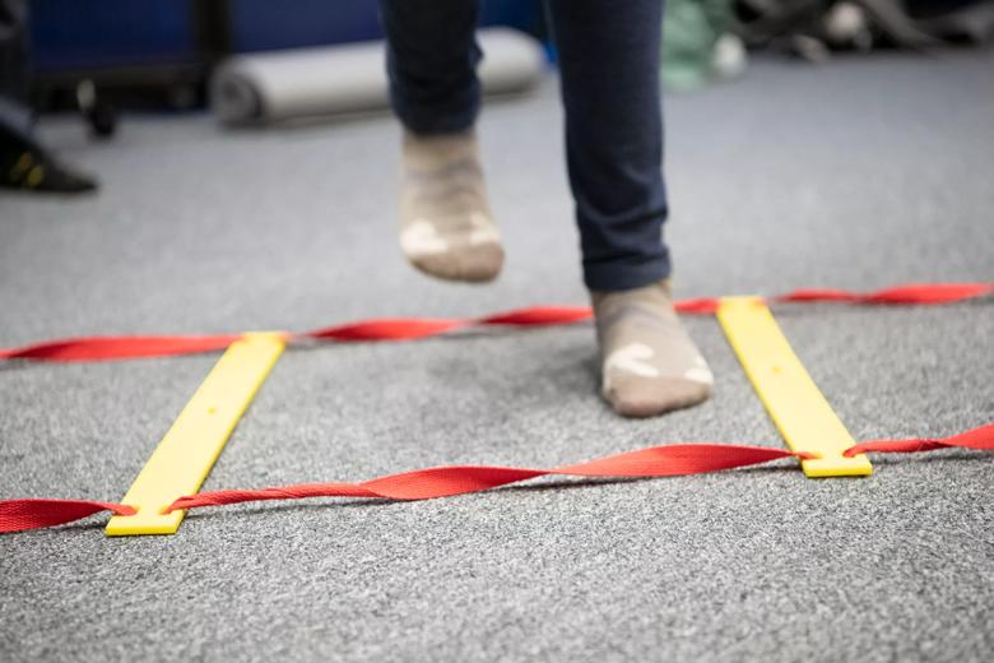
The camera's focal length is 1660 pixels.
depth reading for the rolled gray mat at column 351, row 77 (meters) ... 2.95
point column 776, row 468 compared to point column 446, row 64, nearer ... point column 776, row 468
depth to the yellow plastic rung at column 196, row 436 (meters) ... 1.43
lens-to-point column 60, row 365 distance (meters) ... 1.63
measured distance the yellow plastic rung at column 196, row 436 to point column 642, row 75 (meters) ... 0.50
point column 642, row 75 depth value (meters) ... 1.45
